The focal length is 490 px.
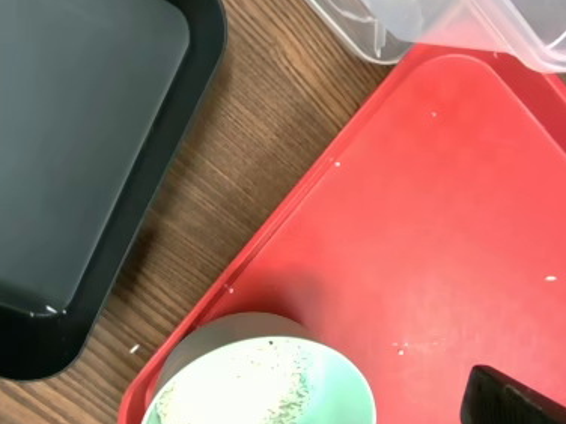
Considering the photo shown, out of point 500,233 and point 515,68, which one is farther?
point 500,233

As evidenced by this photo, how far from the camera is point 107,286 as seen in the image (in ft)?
0.665

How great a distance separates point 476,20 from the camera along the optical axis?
154mm

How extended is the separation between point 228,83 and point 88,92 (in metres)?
0.064

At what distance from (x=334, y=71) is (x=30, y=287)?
0.600 feet

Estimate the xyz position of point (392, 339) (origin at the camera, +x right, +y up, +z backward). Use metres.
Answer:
(0.063, -0.075, -0.296)

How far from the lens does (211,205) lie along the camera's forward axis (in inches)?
9.62

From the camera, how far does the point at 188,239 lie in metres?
0.246

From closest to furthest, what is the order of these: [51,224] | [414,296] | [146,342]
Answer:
[51,224] → [146,342] → [414,296]

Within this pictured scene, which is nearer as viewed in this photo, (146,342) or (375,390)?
(146,342)

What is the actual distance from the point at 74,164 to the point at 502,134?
220mm

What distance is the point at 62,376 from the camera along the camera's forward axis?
0.248 m

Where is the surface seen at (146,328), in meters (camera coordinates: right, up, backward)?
(-0.073, -0.062, -0.254)

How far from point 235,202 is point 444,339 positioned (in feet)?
0.520

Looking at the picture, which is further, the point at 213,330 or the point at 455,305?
the point at 455,305

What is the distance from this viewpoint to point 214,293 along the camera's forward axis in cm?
24.6

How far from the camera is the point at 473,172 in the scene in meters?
0.276

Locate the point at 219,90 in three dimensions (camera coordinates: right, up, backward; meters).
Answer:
(-0.031, 0.057, -0.229)

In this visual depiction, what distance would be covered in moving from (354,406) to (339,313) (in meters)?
0.051

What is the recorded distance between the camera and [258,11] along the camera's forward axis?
0.224 metres

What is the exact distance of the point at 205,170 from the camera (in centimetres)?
23.8

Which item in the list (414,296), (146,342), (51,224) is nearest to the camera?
(51,224)

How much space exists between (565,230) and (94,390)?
28.6cm
